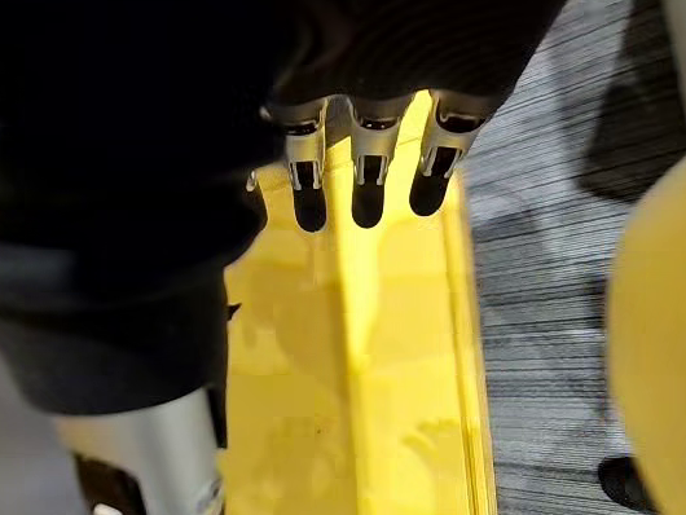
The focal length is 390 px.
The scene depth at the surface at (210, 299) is 6.5 cm.
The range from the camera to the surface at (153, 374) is 6.1 cm.
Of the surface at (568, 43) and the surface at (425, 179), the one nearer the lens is the surface at (425, 179).
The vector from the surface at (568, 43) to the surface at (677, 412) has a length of 54.3 cm.
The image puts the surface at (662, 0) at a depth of 47.7 cm.
